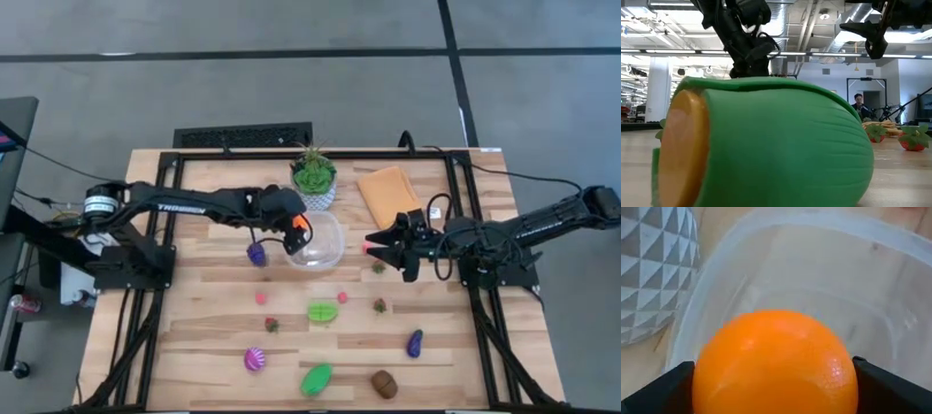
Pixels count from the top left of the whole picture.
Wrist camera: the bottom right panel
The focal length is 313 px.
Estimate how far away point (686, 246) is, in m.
0.18
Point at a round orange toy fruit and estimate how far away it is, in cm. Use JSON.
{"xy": [776, 392], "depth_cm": 7.9}
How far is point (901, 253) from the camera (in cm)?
23.7
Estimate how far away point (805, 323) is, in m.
0.09
